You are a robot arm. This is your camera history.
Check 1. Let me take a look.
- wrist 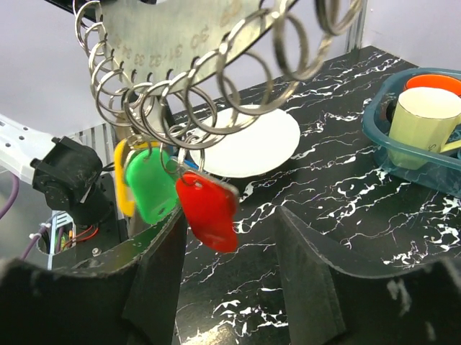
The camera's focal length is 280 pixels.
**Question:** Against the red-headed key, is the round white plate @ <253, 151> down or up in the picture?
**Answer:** Up

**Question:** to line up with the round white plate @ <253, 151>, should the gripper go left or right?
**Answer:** Right

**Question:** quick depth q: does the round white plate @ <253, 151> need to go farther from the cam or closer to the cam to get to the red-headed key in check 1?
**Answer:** Closer

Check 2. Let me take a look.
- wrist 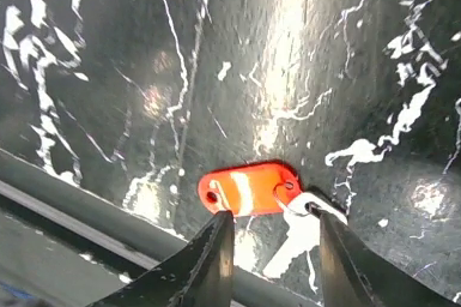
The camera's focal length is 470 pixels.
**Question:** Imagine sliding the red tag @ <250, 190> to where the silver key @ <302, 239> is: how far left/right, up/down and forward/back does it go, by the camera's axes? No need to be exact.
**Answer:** Right by 2 cm, down by 2 cm, forward by 0 cm

